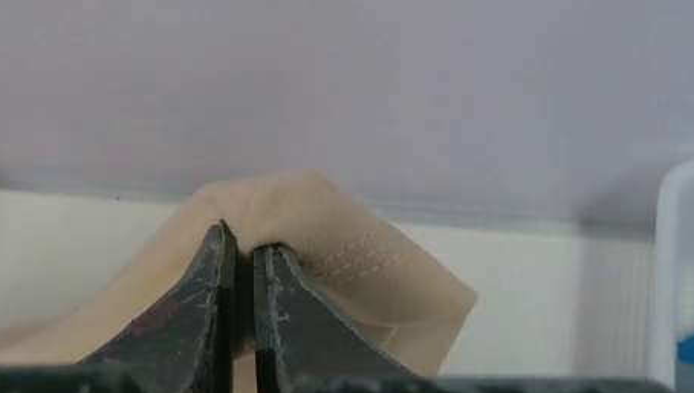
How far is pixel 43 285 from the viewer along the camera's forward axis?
604 millimetres

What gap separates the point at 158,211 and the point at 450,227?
0.277 meters

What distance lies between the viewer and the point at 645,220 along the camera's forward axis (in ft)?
1.943

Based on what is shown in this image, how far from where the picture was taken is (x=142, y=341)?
0.082m

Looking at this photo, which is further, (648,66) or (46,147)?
(46,147)

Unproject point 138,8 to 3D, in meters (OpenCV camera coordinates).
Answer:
(-0.139, -0.125, 0.420)

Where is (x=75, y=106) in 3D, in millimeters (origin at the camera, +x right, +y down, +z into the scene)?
(-230, -76, 533)

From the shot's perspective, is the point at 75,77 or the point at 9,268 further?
the point at 9,268

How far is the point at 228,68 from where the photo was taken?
46.6cm

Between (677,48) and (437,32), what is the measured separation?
0.457 ft

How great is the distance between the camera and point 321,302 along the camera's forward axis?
0.100 meters

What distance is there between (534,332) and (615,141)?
0.548ft

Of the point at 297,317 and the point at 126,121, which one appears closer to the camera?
the point at 297,317

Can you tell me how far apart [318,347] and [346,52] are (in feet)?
1.237

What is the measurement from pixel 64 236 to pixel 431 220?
35.3 cm

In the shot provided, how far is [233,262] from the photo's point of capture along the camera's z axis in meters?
0.119

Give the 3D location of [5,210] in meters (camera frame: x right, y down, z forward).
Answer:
(-0.352, 0.015, 0.645)

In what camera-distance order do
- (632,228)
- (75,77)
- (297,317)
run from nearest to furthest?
(297,317)
(75,77)
(632,228)

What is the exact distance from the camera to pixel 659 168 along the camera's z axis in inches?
20.55

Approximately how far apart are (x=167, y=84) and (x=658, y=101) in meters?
0.344

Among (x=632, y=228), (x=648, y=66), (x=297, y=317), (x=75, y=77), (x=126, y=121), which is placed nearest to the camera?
(x=297, y=317)

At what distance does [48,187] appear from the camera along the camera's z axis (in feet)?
2.142

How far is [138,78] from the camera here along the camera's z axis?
19.26 inches
